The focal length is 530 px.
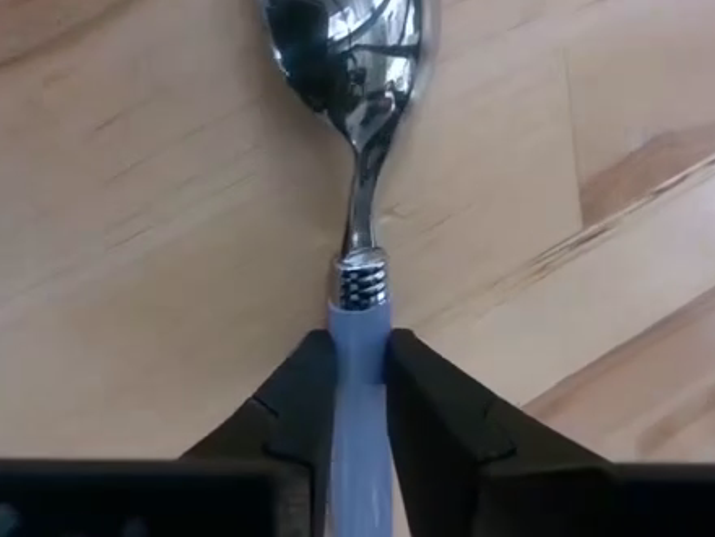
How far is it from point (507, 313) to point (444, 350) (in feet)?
0.053

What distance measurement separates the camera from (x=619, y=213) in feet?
0.383

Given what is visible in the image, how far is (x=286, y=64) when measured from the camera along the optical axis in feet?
0.226

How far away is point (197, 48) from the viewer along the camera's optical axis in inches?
2.62

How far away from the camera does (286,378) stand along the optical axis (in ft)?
0.262

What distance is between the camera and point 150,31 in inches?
2.51

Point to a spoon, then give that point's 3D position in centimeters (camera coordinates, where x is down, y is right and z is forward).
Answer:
(346,65), at (-2.7, -0.2, 7.1)

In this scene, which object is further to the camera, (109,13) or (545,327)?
(545,327)

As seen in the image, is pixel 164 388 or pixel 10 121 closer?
pixel 10 121

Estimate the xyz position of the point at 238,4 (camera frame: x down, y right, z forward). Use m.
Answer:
(-0.034, -0.015, 0.066)

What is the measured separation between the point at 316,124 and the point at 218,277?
0.028m

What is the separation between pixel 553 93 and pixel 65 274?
8.7cm

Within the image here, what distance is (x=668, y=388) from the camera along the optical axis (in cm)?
15.2

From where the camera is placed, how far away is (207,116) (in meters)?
0.071

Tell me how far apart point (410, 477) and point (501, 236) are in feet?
0.159

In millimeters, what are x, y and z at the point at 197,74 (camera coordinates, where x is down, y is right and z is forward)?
(-26, -21, 68)

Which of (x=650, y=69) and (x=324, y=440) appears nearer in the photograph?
(x=324, y=440)

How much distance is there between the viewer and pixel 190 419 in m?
0.092
